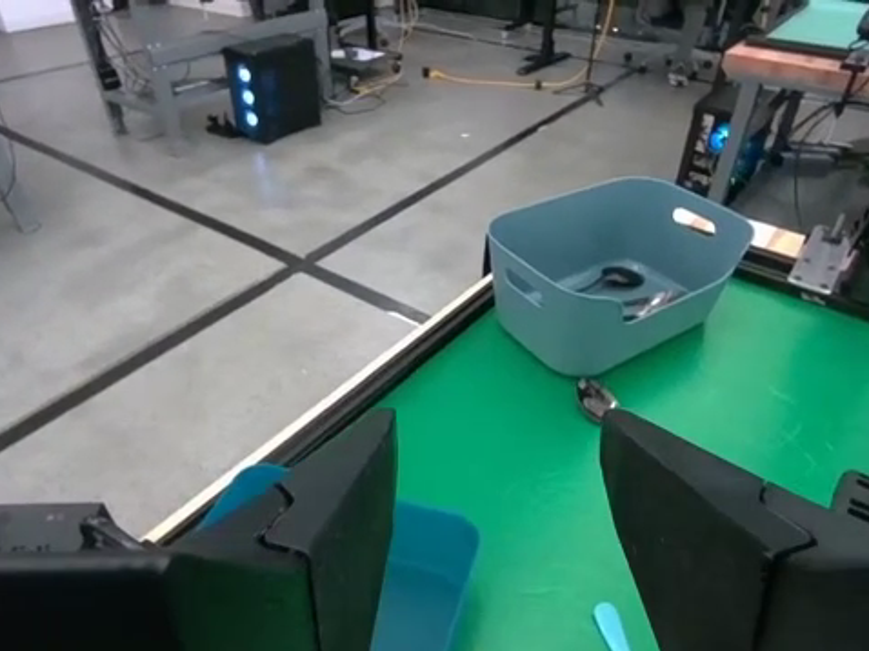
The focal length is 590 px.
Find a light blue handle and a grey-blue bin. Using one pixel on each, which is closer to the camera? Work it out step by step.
Light blue handle: at (608, 619), depth ≈ 41.2 cm
Grey-blue bin: at (604, 226), depth ≈ 74.0 cm
Comparison: 41.2 < 74.0
Closer: light blue handle
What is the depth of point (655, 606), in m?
0.086
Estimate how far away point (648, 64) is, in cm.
432.4
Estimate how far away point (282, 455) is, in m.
0.499
